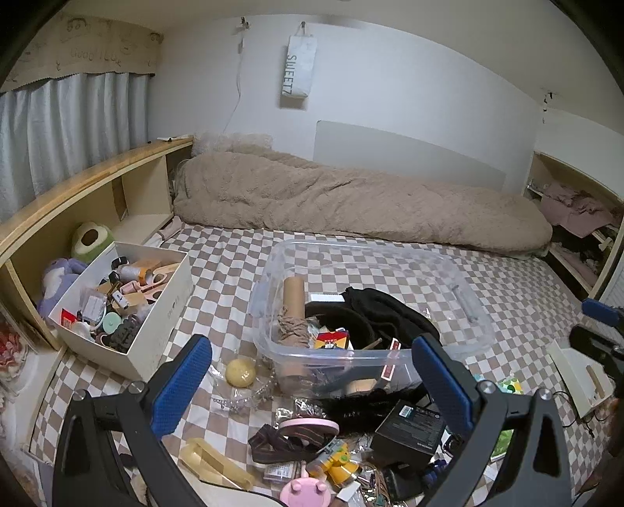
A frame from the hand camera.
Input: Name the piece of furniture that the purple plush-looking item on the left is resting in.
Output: The wooden shelf unit
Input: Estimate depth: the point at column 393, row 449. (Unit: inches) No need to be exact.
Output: 10in.
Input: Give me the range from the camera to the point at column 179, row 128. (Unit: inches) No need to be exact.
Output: 37in.
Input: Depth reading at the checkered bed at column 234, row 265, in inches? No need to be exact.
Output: 27in.
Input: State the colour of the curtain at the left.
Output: Light grey-blue
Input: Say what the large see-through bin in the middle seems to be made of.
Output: It seems to be made of clear plastic.
